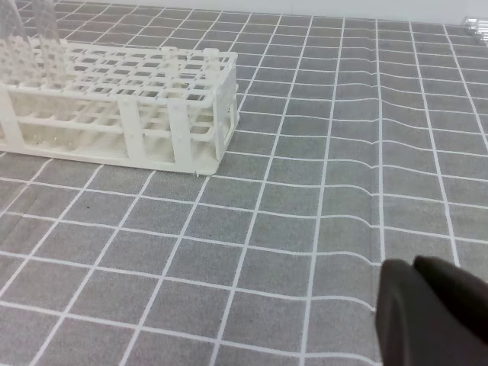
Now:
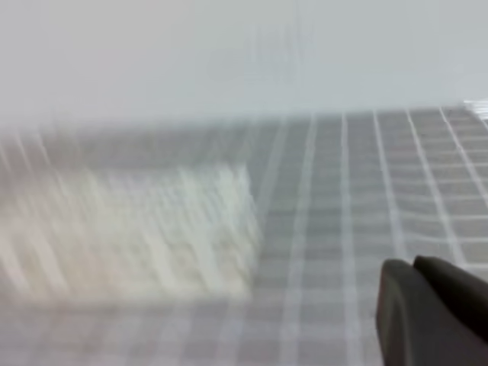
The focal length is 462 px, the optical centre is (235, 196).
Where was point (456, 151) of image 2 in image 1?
[453, 67]
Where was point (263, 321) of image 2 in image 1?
[230, 206]
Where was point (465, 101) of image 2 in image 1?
[469, 19]
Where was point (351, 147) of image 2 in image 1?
[346, 49]
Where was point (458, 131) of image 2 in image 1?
[458, 48]
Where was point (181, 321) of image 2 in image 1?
[144, 196]
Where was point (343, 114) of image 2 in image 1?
[344, 19]
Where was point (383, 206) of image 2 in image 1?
[369, 111]
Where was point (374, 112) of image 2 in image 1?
[376, 20]
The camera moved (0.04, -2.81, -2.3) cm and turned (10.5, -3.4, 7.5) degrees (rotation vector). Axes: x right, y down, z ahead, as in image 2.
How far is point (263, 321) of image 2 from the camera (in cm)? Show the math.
Match in image 1: (230, 206)
Lens distortion: small
Corrected for the turn = (230, 206) rotated by (-10.5, 3.4, -7.5) degrees = (265, 291)
Disparity in y = 291 − 321 = -30 px
Pixels from centre = 291 − 196 = 95 px
Depth = (focal length × move down − pixels from centre × move ahead) / disparity = (462 × (-2.81) − 95 × (-2.3)) / (-30) = (-1298.22 − (-218.5)) / (-30) = -1079.72 / (-30) = 36.0 cm
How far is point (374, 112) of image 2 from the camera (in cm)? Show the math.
Match in image 1: (376, 20)
Lens distortion: small
Corrected for the turn = (376, 20) rotated by (-10.5, 3.4, -7.5) degrees = (380, 91)
Disparity in y = 91 − 112 = -21 px
Pixels from centre = 91 − 196 = -105 px
Depth = (focal length × move down − pixels from centre × move ahead) / disparity = (462 × (-2.81) − (-105) × (-2.3)) / (-21) = (-1298.22 − 241.5) / (-21) = -1539.72 / (-21) = 73.3 cm
